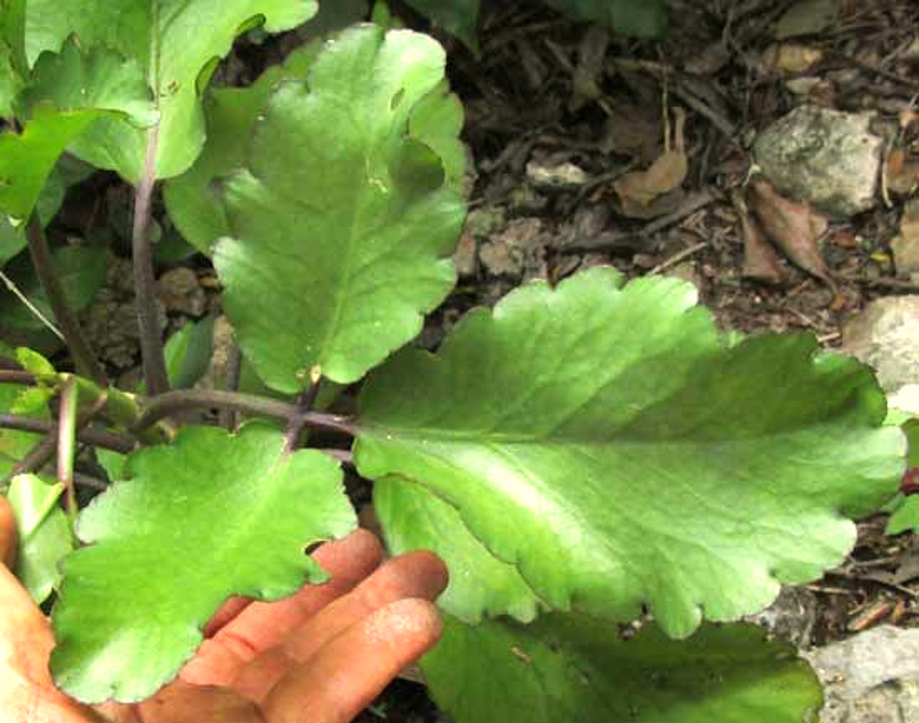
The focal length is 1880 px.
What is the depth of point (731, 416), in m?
0.488
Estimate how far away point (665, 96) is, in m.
0.705
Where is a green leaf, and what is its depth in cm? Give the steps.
Position in the image: (635, 449)
Opposite edges: (360, 399), (891, 495)
Size in pixels = √((891 - 360)² + (495 - 399)²) = 540 px
Actual size ≈ 14.0 cm
Depth = focal length × actual size / size in pixels = 1880 × 14.0 / 540 = 48.7 cm
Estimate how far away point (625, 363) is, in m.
0.492
